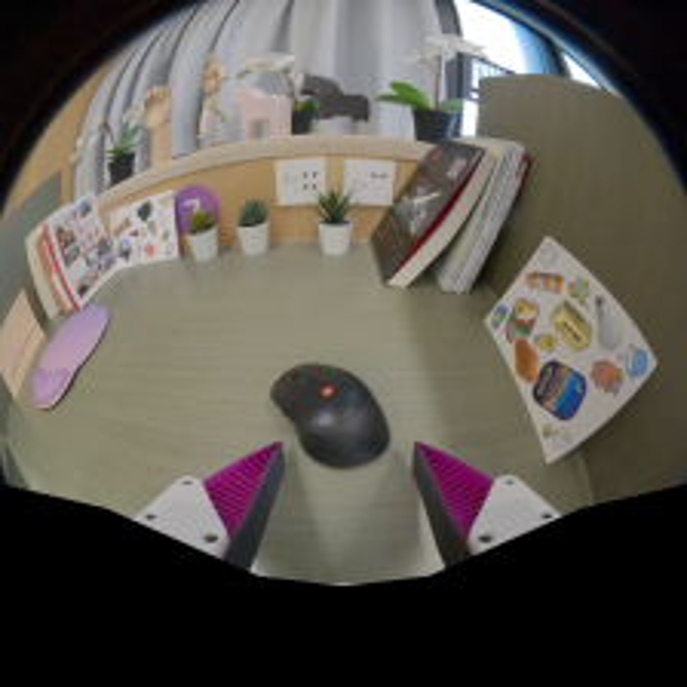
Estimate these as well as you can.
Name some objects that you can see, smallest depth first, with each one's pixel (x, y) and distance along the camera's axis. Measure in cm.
black computer mouse: [338, 421], 18.1 cm
book: [430, 210], 31.4 cm
book: [486, 243], 31.7 cm
book: [449, 268], 35.6 cm
purple round sign: [194, 197], 40.7 cm
white power outlet: [299, 182], 40.8 cm
small potted succulent: [335, 231], 41.2 cm
small potted succulent: [200, 228], 41.3 cm
white power outlet: [369, 182], 41.4 cm
small potted succulent: [253, 225], 42.3 cm

